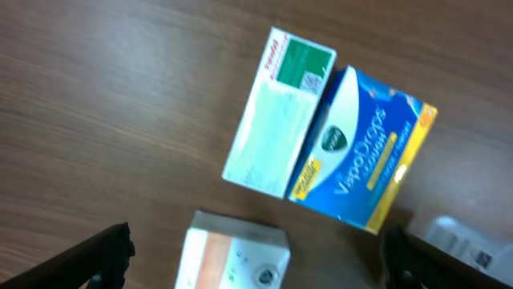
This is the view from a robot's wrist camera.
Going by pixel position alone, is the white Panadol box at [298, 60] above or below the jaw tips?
In the picture, the white Panadol box at [298, 60] is above the jaw tips.
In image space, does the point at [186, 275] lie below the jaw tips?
Yes.
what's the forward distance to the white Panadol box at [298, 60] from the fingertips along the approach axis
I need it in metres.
0.131 metres ahead.
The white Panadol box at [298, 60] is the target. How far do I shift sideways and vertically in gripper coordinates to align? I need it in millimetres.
The sideways and vertical offset from the gripper's axis to the white Panadol box at [298, 60] is 32 millimetres to the right and 43 millimetres up.
